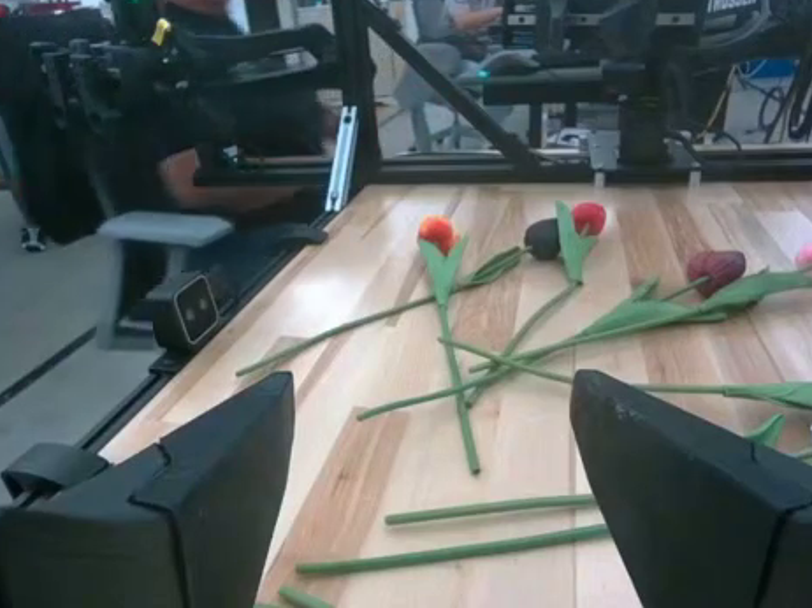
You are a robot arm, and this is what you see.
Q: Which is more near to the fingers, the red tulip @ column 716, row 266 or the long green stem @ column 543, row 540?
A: long green stem
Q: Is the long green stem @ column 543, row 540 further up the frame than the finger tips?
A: no
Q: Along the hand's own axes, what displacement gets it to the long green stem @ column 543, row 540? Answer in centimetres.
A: right: 6.4, down: 14.2 and forward: 10.8
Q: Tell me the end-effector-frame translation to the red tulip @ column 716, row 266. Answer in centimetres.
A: right: 24.2, down: 7.5 and forward: 31.1
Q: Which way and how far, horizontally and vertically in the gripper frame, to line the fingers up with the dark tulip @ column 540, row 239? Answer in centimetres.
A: right: 13.4 and down: 8.1
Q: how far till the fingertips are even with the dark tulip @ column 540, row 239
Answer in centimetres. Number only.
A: 40.5
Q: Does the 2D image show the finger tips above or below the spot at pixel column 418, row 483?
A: above
